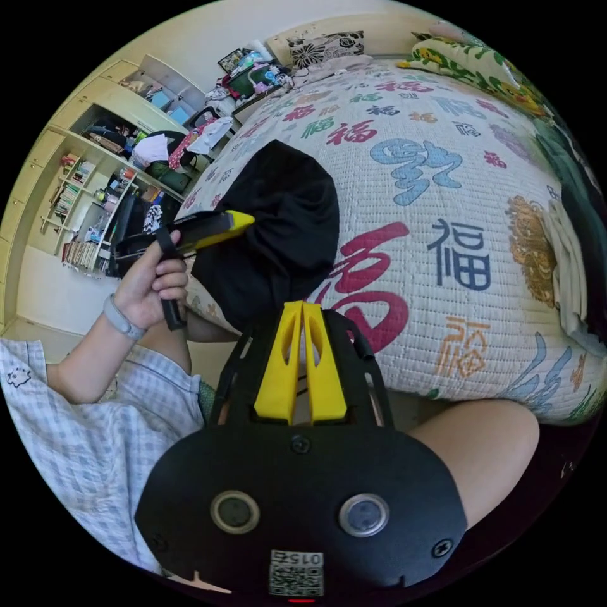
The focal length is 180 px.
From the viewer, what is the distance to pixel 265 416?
58 mm

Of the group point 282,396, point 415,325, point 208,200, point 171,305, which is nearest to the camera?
point 282,396

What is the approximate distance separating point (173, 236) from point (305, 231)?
0.513 feet

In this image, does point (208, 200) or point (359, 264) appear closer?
point (359, 264)

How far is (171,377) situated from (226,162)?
2.190ft

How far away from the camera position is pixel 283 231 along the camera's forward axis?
197 mm

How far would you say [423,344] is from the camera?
14.5 centimetres

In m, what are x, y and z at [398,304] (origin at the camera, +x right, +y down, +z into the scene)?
(0.091, -0.004, 0.161)

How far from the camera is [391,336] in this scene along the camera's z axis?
0.161 m

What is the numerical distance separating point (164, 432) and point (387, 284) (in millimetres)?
330

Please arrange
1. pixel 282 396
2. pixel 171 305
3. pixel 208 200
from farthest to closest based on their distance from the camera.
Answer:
pixel 208 200
pixel 171 305
pixel 282 396

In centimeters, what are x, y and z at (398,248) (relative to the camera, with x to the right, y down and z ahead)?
(9.9, -6.4, 17.0)

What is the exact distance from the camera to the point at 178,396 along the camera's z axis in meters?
0.226

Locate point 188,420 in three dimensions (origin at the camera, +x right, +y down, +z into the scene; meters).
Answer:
(-0.181, 0.174, 0.210)

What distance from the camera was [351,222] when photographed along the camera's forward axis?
0.200 metres

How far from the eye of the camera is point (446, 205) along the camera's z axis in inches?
5.78

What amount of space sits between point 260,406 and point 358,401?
0.037 m

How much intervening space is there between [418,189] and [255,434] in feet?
0.886

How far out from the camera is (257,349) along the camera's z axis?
83 millimetres

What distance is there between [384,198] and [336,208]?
0.209 ft

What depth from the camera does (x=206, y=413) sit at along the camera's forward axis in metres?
0.245

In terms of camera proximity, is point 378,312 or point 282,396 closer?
point 282,396

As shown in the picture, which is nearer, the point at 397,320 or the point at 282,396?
the point at 282,396
